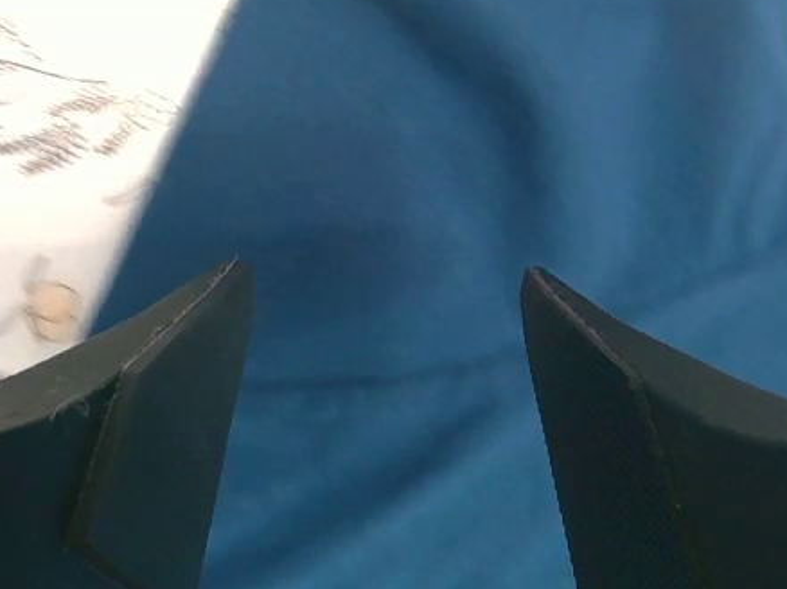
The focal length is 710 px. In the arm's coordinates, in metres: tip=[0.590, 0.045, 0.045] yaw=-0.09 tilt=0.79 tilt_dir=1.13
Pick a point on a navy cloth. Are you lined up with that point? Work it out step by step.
Navy cloth: at (511, 52)
Going straight down, the gripper lands at: (345, 252)
Error right in the image ≈ 0.042 m
Error up in the image ≈ 0.049 m
Image right, in the arm's axes = (cos(yaw), sin(yaw)) = (cos(-0.09), sin(-0.09)) = (0.996, -0.090)
Image up, in the arm's axes = (-sin(yaw), cos(yaw)) = (0.090, 0.996)
Move = error right × image right + error up × image up = 0.042 × (0.996, -0.090) + 0.049 × (0.090, 0.996) = (0.046, 0.045) m
Target = tip + move = (0.590, 0.045) + (0.046, 0.045) = (0.636, 0.090) m
Distance to move = √(0.046² + 0.045²) = 0.064 m
Lined up (within 0.02 m)? 0.064 ≥ 0.02, so no
